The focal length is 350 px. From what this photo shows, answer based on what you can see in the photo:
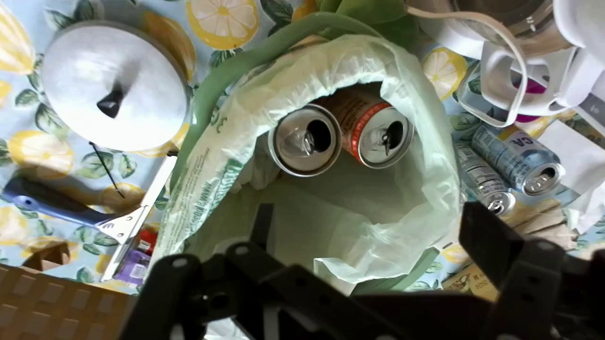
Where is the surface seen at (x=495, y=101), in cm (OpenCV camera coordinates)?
(20.1, -7.5, 36.7)

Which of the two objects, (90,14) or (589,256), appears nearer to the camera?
(90,14)

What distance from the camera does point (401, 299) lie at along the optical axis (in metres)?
0.094

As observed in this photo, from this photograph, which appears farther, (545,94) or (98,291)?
(98,291)

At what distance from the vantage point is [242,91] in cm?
25.0

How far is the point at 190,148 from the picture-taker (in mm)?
361

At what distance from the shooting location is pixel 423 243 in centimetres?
27.8

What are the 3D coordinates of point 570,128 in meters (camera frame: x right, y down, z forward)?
(0.417, -0.070, 0.545)

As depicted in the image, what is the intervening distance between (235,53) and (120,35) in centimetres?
12.0

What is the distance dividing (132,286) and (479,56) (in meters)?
0.624

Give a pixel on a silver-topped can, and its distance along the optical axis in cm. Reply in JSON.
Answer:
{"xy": [305, 141], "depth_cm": 26.6}

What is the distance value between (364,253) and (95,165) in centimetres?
38.1

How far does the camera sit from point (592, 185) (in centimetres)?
58.9

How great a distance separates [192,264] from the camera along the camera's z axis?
0.107m

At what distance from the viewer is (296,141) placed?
266mm

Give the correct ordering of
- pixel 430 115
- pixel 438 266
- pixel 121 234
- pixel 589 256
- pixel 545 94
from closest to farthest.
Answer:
pixel 430 115 → pixel 545 94 → pixel 121 234 → pixel 438 266 → pixel 589 256

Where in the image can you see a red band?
[360,130]

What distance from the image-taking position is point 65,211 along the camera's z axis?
1.554ft

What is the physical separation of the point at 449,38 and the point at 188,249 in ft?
1.193
